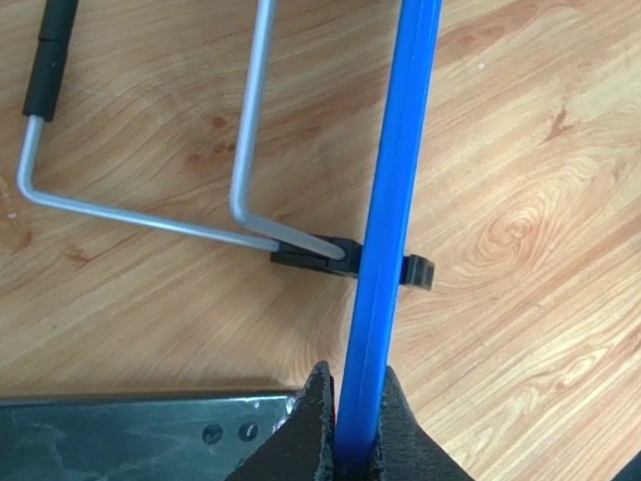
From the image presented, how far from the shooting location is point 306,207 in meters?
0.314

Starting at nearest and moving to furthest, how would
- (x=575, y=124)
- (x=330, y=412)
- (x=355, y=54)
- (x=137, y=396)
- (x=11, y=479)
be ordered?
(x=330, y=412)
(x=11, y=479)
(x=137, y=396)
(x=355, y=54)
(x=575, y=124)

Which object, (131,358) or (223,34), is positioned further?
(223,34)

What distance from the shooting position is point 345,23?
1.070 feet

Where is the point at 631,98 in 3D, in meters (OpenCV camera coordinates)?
(0.185, -0.084, 0.415)

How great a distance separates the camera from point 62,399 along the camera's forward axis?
0.837 feet

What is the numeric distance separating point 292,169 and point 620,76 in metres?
0.223

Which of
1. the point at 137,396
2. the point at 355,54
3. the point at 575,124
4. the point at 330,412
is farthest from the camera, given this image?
the point at 575,124

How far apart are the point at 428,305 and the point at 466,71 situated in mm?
119

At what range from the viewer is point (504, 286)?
366 millimetres

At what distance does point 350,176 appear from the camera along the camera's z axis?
1.065ft

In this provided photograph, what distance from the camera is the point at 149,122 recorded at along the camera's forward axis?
0.284 meters

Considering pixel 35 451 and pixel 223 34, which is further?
pixel 223 34

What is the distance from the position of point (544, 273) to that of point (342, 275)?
127mm

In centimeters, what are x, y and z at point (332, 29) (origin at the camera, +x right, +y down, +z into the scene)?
(0.6, -9.3, 32.3)

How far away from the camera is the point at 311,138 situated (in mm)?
316

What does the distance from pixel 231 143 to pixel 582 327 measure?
0.743ft

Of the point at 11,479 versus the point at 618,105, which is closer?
the point at 11,479

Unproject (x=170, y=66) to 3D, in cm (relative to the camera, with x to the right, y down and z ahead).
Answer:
(-5.9, -6.8, 28.8)

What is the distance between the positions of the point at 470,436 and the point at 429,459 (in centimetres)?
27.7

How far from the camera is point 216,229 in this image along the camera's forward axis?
0.294m

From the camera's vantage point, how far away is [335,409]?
115 millimetres

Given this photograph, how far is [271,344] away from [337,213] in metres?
0.066
